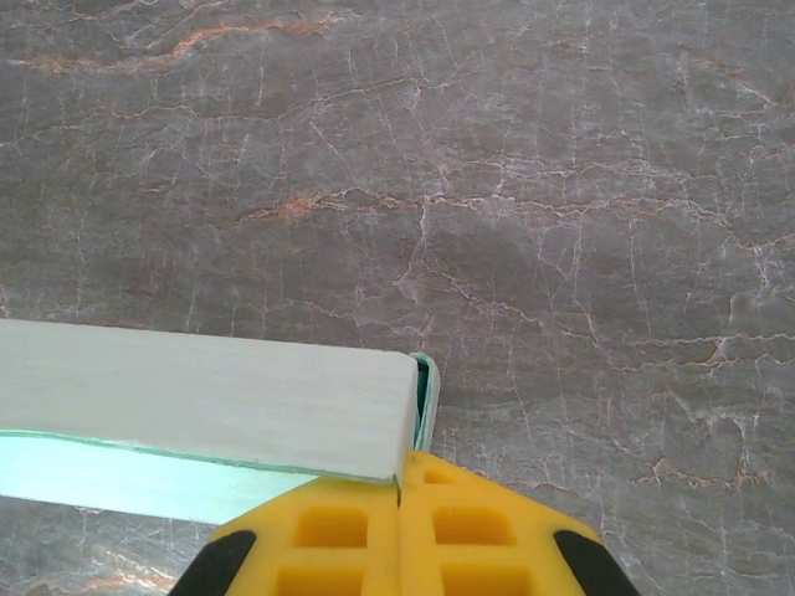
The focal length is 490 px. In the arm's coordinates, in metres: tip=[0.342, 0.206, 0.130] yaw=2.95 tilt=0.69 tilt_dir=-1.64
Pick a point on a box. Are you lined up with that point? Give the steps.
Box: at (199, 397)
Spot straight below the gripper: (431, 440)
Error right in the image ~ -0.036 m
Error up in the image ~ 0.014 m
Image right, in the arm's axes = (cos(yaw), sin(yaw)) = (cos(2.95), sin(2.95)) = (-0.982, 0.190)
Image up, in the arm's axes = (-sin(yaw), cos(yaw)) = (-0.190, -0.982)
Move = error right * image right + error up * image up = -0.036 * (-0.982, 0.190) + 0.014 * (-0.190, -0.982) = (0.033, -0.021) m
Goal = tip + move = (0.342, 0.206) + (0.033, -0.021) = (0.375, 0.185) m
Distance to move = sqrt(0.033**2 + (-0.021)**2) = 0.039 m
Lined up (within 0.02 m)? 0.039 >= 0.02, so no
